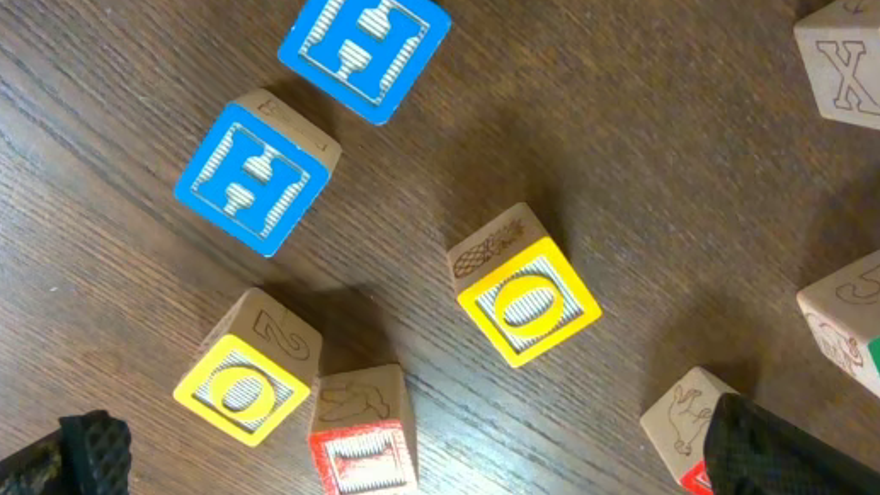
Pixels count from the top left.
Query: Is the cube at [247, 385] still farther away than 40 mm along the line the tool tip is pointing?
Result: Yes.
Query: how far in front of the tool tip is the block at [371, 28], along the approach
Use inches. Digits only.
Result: 2.5
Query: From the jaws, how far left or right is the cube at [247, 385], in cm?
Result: left: 4.4
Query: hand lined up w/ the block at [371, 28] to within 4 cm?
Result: No.
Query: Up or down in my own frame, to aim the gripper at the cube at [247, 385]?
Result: down
